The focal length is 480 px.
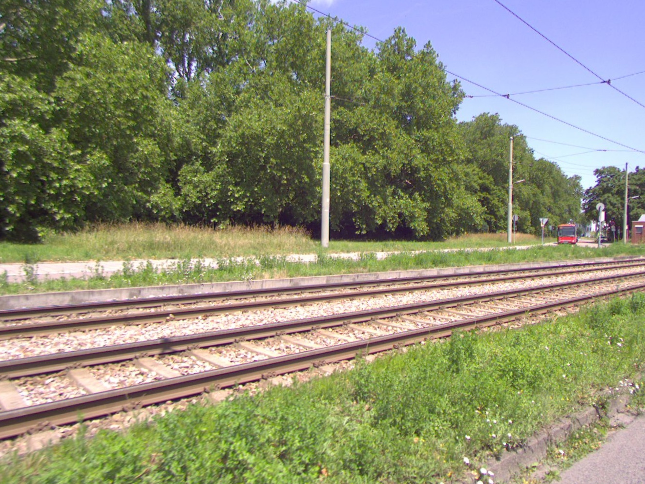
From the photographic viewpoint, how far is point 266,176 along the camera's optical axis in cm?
4071

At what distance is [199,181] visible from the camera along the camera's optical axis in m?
40.0

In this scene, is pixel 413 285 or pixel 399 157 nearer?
pixel 413 285

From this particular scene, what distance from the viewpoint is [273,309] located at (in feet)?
27.1

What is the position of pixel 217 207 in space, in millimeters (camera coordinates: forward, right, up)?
(43836, -9524, 3022)

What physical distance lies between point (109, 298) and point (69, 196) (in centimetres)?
1595

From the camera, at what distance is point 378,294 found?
1031 centimetres

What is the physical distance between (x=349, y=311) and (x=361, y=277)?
592 cm

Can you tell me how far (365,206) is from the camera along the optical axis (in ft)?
145

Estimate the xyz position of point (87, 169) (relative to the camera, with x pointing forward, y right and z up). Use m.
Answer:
(22.64, -10.94, 3.25)

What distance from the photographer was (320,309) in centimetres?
829

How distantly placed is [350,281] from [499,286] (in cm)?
397

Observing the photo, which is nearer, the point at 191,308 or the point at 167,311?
the point at 167,311

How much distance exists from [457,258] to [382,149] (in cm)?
2398

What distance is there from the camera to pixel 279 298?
994 cm

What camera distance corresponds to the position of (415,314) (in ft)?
27.8

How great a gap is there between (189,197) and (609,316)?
3614cm

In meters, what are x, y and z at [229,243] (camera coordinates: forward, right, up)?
(18.41, -3.51, -0.06)

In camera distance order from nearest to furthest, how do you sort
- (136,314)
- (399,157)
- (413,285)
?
(136,314) < (413,285) < (399,157)

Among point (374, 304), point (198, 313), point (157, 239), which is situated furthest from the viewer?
point (157, 239)

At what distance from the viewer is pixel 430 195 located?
163ft

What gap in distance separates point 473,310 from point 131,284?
6487 millimetres

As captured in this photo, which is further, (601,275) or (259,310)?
(601,275)
